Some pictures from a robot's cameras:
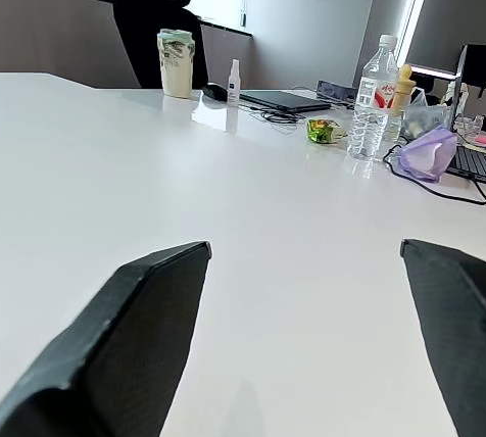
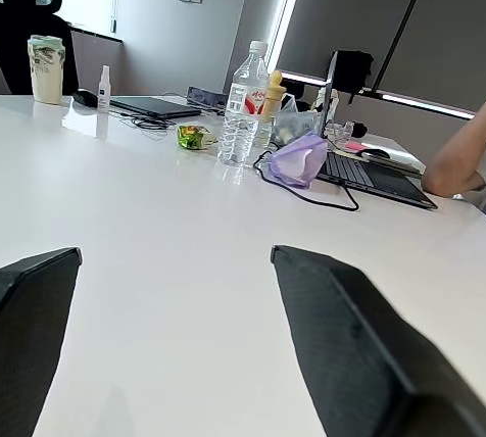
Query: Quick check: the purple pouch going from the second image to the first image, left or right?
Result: Right.
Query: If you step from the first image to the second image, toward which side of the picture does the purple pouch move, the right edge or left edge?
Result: Left edge.
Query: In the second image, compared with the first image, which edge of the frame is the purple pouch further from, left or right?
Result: Right.
